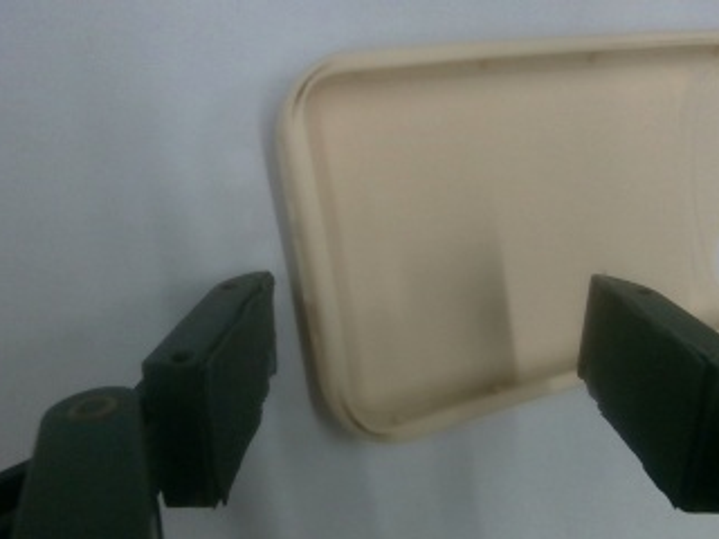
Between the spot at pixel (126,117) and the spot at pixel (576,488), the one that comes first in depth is the spot at pixel (126,117).
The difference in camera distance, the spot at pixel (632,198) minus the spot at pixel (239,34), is 31 mm.
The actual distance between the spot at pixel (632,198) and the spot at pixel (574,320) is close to 38 mm.
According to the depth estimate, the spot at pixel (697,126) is 138 mm from the camera.
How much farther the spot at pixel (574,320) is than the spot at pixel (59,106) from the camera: 36 mm.
